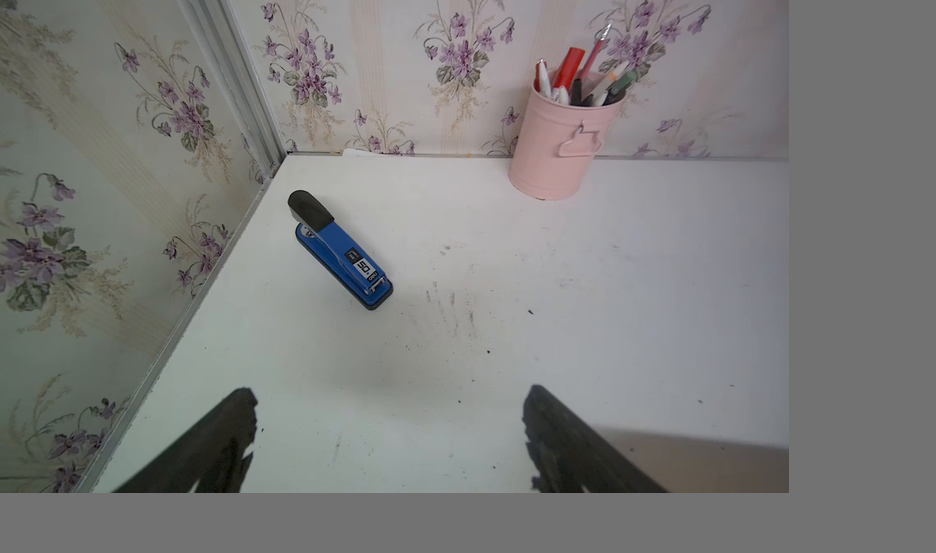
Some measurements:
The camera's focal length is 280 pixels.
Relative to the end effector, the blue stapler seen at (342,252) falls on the left.
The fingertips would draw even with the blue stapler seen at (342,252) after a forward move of 0.187 m.
